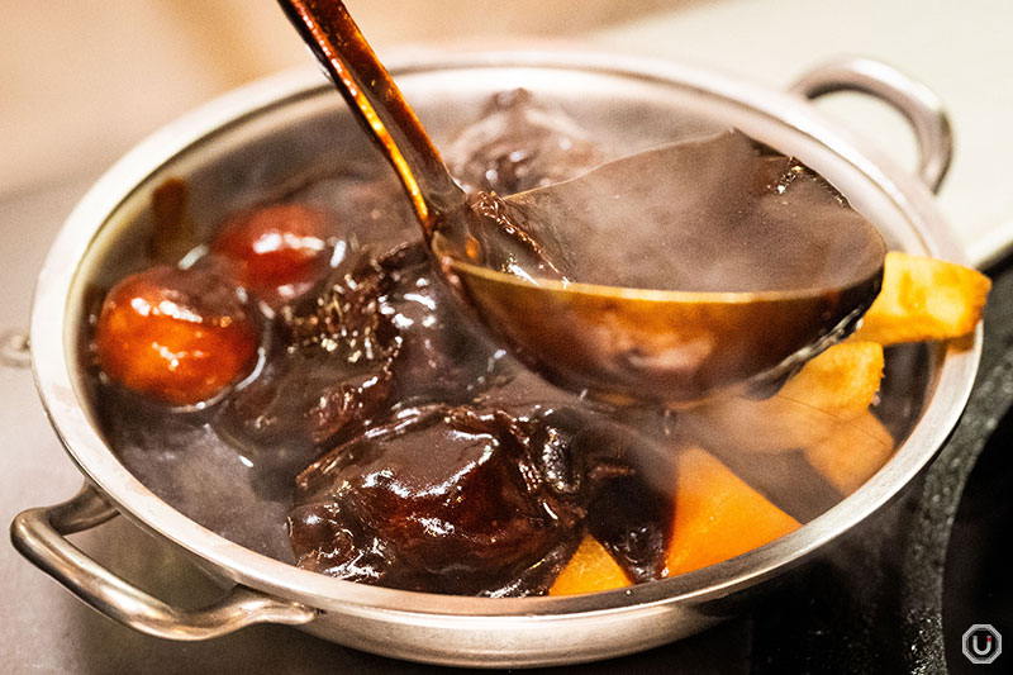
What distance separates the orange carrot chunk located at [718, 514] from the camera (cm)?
31.6 centimetres.
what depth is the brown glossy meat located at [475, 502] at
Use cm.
30.8 centimetres.
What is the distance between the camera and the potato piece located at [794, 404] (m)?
0.330 metres.
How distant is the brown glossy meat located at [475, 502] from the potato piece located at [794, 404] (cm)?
8.4 centimetres.
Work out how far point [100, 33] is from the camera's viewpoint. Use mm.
459 millimetres.
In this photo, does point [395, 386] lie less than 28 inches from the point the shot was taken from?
Yes.
